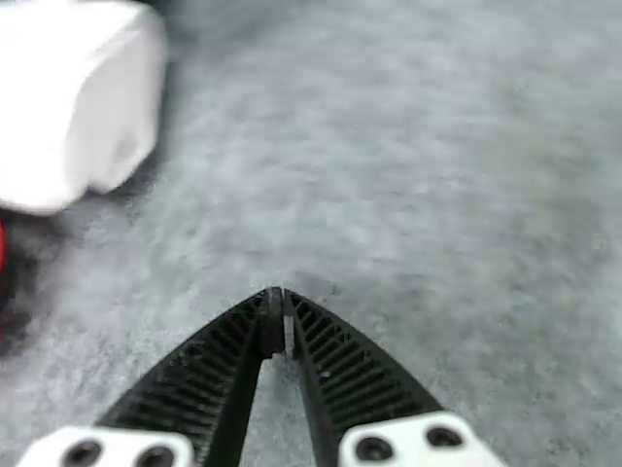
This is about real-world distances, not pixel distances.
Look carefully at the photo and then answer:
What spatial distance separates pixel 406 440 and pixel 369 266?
0.063m

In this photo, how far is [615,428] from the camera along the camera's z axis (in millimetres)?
124

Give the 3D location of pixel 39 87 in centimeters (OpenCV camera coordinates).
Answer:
(-6.2, -3.3, 10.5)

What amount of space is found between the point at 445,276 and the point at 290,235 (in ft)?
0.156

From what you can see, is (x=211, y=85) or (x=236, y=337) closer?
(x=236, y=337)

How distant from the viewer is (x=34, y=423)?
13.2 centimetres

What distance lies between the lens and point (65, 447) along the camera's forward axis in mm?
72

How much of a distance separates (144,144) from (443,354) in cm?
10.8

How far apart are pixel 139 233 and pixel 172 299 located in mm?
22

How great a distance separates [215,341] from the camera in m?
0.104

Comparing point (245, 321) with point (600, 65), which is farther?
point (600, 65)

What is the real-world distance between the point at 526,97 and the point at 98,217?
0.444ft

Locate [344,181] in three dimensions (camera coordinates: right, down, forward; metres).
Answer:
(0.014, -0.014, 0.134)

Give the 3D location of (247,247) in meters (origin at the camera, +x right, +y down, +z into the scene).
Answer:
(-0.016, 0.006, 0.134)

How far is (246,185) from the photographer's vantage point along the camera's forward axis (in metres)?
0.136

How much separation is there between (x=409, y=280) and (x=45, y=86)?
108mm

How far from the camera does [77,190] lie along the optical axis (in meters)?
0.119

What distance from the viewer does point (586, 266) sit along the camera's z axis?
12.9 cm

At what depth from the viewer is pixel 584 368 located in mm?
127

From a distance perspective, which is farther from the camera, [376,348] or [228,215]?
[228,215]

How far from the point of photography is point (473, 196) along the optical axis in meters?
0.133
